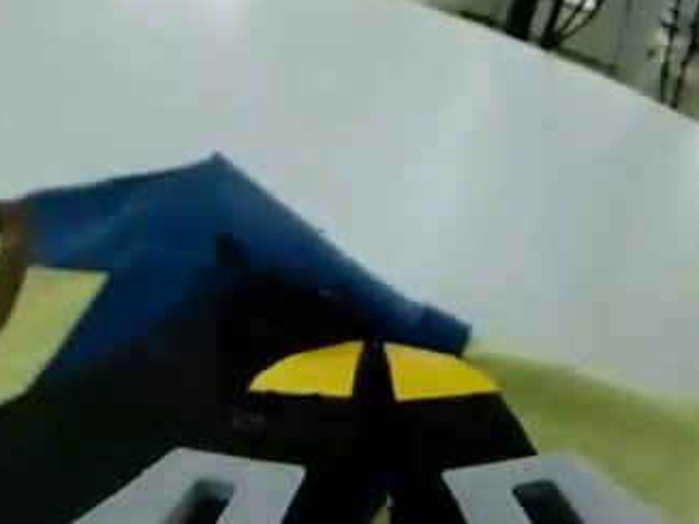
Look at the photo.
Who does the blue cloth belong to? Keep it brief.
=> The photo can't tell.
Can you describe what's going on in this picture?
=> A gripper reaches toward a piece of blue fabric lying on a smooth white surface, with pale yellow-green material on either side of it. The gripper has black and yellow parts, with light grey pieces at the bottom edge. Some dark, branch-like shapes show in the top right corner beyond the surface.
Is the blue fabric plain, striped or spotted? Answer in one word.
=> Plain
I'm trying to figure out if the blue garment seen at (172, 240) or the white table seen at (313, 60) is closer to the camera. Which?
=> The blue garment
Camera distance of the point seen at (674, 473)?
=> 5.2 inches
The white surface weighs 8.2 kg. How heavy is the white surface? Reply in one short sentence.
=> The white surface weighs 8.2 kg.
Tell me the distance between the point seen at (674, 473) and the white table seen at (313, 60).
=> 12.9 inches
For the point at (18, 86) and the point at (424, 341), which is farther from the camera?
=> The point at (18, 86)
